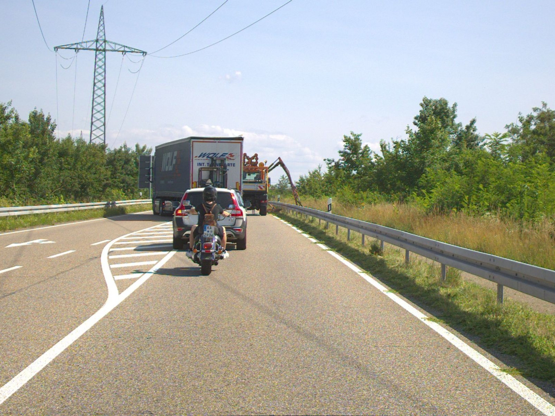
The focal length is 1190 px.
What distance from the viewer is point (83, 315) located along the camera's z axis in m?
14.0

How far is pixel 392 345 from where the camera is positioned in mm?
11599

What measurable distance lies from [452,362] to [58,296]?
7464mm

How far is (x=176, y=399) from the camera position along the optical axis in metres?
8.54

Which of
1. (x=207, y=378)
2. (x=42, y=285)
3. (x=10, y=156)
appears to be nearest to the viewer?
(x=207, y=378)

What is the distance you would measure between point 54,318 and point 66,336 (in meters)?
1.66

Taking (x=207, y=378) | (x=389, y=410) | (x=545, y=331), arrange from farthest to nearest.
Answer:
1. (x=545, y=331)
2. (x=207, y=378)
3. (x=389, y=410)

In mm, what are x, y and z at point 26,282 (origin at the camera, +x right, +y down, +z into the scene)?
(-3945, 1166, 18730)

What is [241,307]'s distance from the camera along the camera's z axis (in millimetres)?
15037

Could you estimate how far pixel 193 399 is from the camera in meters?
8.51

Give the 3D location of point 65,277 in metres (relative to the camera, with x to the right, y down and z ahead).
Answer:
(-3.56, 1.15, 20.01)

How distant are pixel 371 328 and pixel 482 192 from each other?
30473 millimetres

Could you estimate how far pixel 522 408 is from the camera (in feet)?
27.3

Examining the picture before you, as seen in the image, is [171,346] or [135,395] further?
[171,346]

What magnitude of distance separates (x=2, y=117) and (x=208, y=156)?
41.3ft

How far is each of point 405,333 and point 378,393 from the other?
12.6ft

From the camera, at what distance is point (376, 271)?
847 inches

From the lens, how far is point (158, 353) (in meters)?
10.9

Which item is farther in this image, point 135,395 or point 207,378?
point 207,378

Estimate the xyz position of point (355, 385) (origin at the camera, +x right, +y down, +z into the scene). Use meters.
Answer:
(0.60, 1.35, 9.09)

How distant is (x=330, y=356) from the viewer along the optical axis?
10722mm

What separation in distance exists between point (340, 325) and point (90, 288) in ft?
18.5

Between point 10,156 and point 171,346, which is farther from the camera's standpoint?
point 10,156
